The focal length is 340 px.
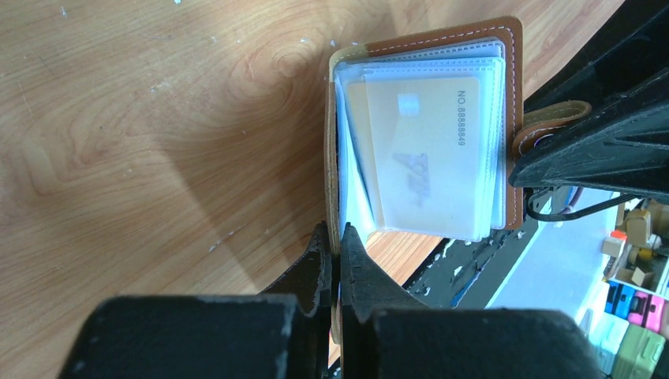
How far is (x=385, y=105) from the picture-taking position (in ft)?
0.449

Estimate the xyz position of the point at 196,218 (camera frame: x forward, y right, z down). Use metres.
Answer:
(0.134, -0.057, 0.010)

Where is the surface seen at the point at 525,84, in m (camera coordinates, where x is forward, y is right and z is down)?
(0.301, 0.164, -0.096)

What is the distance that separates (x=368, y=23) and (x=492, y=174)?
9.4 centimetres

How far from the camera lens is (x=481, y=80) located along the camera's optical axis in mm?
124

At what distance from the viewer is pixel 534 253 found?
0.414 meters

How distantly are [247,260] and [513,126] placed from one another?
0.420 feet

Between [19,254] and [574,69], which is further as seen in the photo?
[574,69]

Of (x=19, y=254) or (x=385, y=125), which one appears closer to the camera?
(x=19, y=254)

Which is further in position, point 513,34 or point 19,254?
point 513,34

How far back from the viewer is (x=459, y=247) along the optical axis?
287mm

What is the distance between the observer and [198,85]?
4.85 inches

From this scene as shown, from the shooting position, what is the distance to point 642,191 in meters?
0.139

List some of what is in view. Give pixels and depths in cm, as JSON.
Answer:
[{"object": "pale yellow card", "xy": [418, 145], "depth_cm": 14.4}]

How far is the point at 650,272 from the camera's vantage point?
3631mm

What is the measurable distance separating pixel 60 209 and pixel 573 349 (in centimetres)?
13.2

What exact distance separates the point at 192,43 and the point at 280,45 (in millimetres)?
36

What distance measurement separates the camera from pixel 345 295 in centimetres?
7.7
